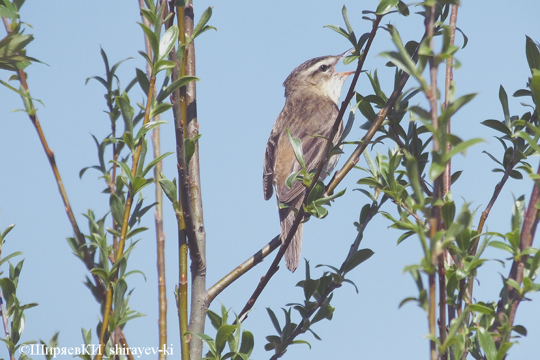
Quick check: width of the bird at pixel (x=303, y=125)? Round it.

4cm

